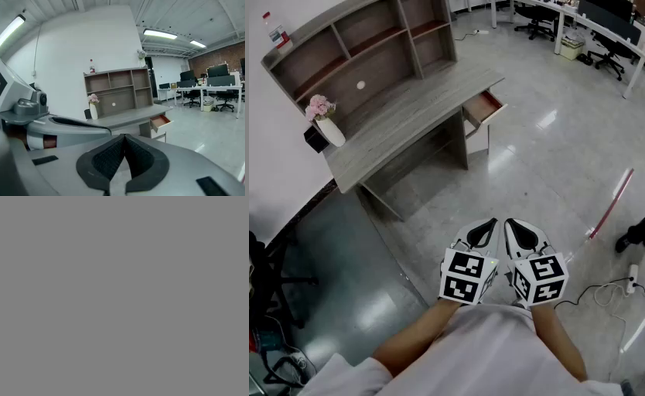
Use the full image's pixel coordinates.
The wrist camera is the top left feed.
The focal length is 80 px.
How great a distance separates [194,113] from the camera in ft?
5.85

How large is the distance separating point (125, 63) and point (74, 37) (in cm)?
97.5

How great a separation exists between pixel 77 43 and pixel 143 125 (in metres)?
1.58

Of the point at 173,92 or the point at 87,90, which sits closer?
the point at 87,90

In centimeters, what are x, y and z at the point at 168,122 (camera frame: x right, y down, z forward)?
(50.4, 27.3, 74.3)

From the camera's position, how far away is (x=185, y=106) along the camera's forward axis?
246.5 cm

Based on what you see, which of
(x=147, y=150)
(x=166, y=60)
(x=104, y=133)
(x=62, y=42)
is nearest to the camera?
(x=147, y=150)

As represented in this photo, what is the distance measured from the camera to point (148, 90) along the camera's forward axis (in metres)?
1.12

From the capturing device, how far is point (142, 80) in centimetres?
114.4

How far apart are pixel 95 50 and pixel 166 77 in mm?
4346

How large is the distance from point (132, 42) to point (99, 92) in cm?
95.2

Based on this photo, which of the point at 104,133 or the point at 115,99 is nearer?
the point at 104,133

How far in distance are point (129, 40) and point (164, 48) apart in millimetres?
3453

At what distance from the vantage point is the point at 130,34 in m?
1.06

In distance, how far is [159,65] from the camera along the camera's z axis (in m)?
3.97

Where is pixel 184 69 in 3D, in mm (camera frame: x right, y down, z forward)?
(4162, -1920, 4096)

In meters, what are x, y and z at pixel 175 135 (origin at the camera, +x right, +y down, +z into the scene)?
(1.004, 0.734, 1.208)

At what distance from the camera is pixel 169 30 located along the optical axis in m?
1.91

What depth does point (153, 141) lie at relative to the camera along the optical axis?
0.08 m

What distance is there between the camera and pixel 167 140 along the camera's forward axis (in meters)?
1.15

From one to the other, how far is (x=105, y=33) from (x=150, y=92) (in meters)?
1.20

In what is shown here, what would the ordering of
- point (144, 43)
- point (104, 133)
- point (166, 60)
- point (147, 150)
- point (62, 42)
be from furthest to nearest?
point (166, 60), point (144, 43), point (62, 42), point (104, 133), point (147, 150)

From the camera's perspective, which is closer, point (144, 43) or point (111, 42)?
point (111, 42)
